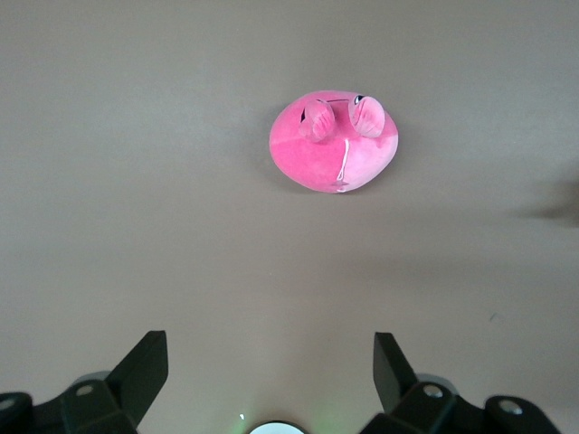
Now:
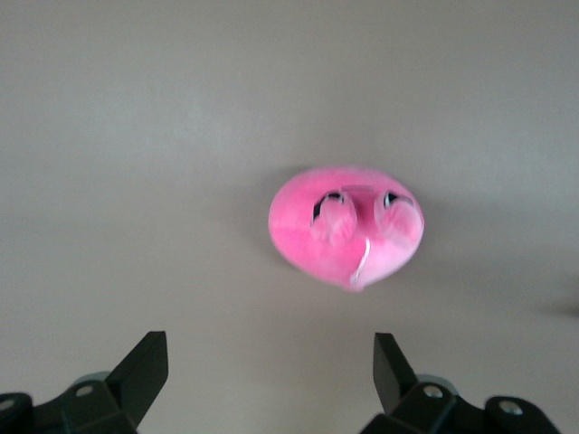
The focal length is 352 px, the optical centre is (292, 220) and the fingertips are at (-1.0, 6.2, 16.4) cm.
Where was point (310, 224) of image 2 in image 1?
[299, 127]
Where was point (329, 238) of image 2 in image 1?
[312, 130]
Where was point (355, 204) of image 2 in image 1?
[333, 110]
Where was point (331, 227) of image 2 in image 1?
[313, 122]
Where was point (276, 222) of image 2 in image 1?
[274, 141]
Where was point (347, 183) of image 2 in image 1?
[328, 99]
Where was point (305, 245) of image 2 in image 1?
[297, 152]
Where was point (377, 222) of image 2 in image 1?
[352, 121]
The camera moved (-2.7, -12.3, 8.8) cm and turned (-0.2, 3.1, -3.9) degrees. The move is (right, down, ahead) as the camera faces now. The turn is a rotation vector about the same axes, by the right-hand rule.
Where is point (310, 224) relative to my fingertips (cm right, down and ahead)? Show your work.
Same point in image 1: (299, 127)
Lens distortion: small
Without the rotation = (299, 127) rotated by (0.2, -3.1, 3.9) degrees = (286, 126)
Parallax in y = 126 - 224 = -98 px
Pixels from centre = 126 - 220 = -94 px
Depth = (focal length * move down - pixels from centre * move ahead) / parallax = (352 * (-12.3) - (-94) * 8.8) / (-98) = (-4329.6 - (-827.2)) / (-98) = -3502.4 / (-98) = 35.7 cm
Right of the camera = (x - centre x) * depth / focal length = (310 - 292) * 35.7 / 352 = 1.8 cm
Down from the camera = (y - centre y) * depth / focal length = (224 - 220) * 35.7 / 352 = 0.4 cm
From the fingertips = (right, down, depth) - fingertips = (1.8, 0.4, 35.7) - (-1.0, 6.2, 16.4) = (2.8, -5.8, 19.3) cm
Would the fingertips close on that exact spot? no
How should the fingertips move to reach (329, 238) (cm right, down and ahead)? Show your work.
Same point in image 1: (312, 130)
Lens distortion: small
Without the rotation = (312, 130) rotated by (0.2, -3.1, 3.9) degrees = (299, 130)
Parallax in y = 130 - 238 = -108 px
Pixels from centre = 130 - 220 = -90 px
Depth = (focal length * move down - pixels from centre * move ahead) / parallax = (352 * (-12.3) - (-90) * 8.8) / (-108) = (-4329.6 - (-792)) / (-108) = -3537.6 / (-108) = 32.8 cm
Right of the camera = (x - centre x) * depth / focal length = (329 - 292) * 32.8 / 352 = 3.4 cm
Down from the camera = (y - centre y) * depth / focal length = (238 - 220) * 32.8 / 352 = 1.7 cm
From the fingertips = (right, down, depth) - fingertips = (3.4, 1.7, 32.8) - (-1.0, 6.2, 16.4) = (4.4, -4.5, 16.4) cm
Would the fingertips close on that exact spot? no
